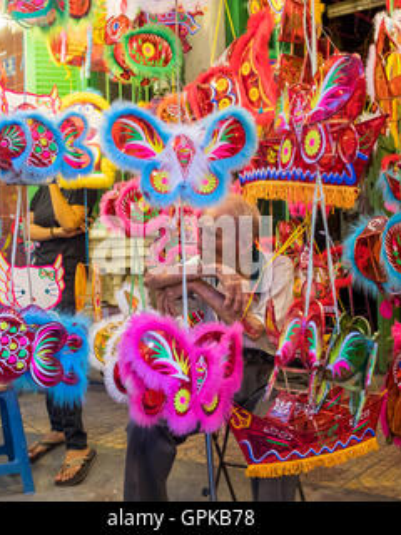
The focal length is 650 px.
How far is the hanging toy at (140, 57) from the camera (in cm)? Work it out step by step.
Endpoints: (107, 52), (182, 52)
Physical span: about 27.0 cm
Span in the image = 182 - 107 = 75 px
Distance = focal length * physical span / span in the image = 650 * 27.0 / 75 = 234.0 cm
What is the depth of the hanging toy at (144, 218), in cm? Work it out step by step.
Endpoints: (116, 183), (166, 229)
Physical span: about 21.3 cm
Span in the image = sqrt((166 - 116)^2 + (229 - 183)^2) = 68 px
Distance = focal length * physical span / span in the image = 650 * 21.3 / 68 = 203.6 cm
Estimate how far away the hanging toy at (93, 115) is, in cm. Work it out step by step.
Endpoints: (87, 91), (87, 188)
Physical span: about 34.0 cm
Span in the image = 188 - 91 = 97 px
Distance = focal length * physical span / span in the image = 650 * 34.0 / 97 = 227.8 cm
